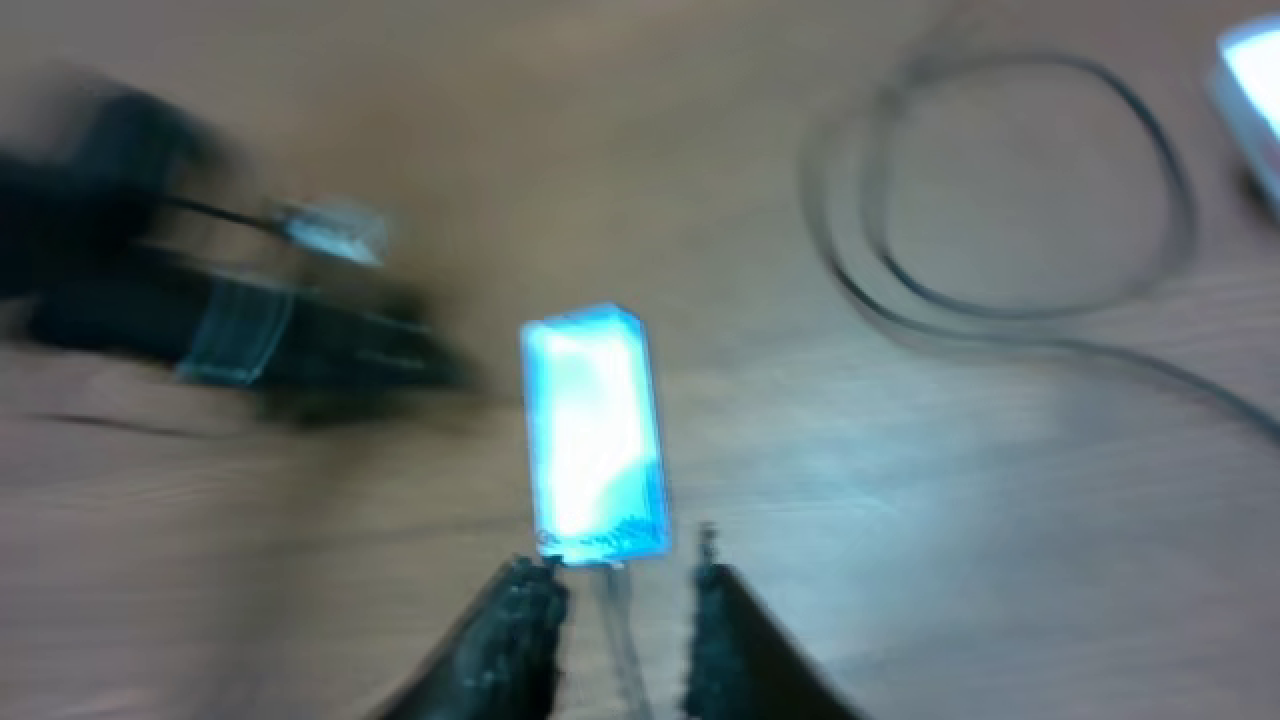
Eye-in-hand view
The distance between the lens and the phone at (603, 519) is 39.9 cm.
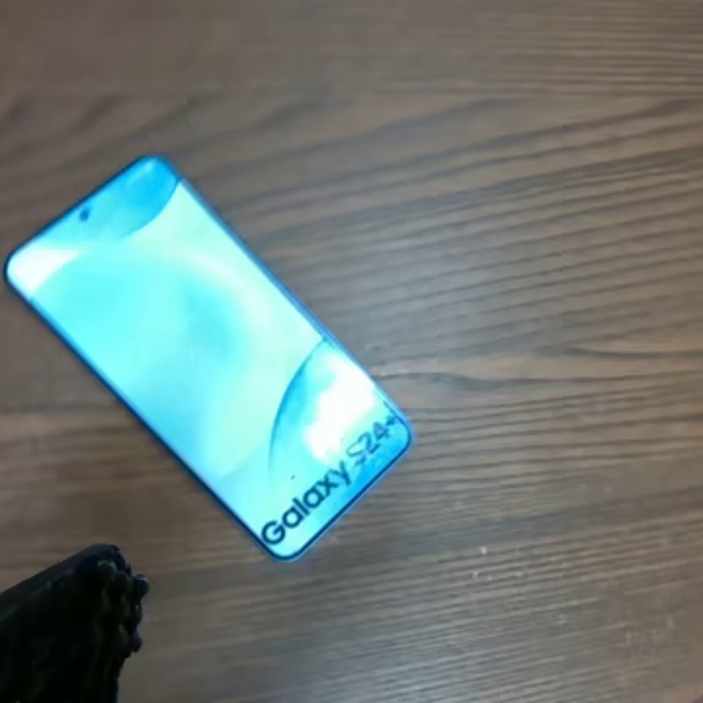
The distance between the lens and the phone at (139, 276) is 24.3 cm.
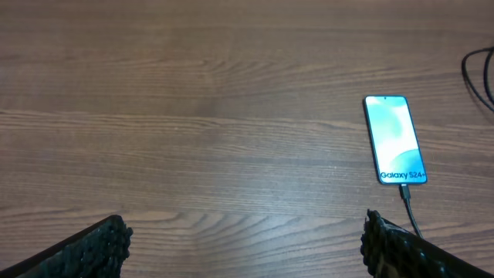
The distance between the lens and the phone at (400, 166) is 39.9 cm.
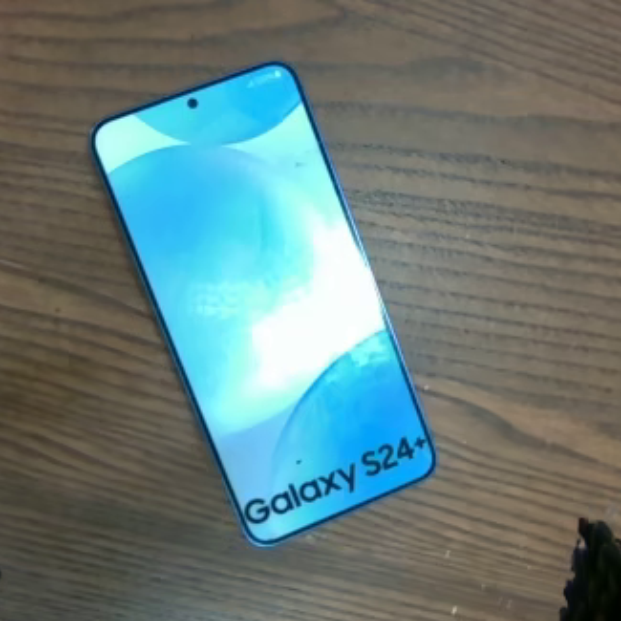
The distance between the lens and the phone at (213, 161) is 21.1 cm.
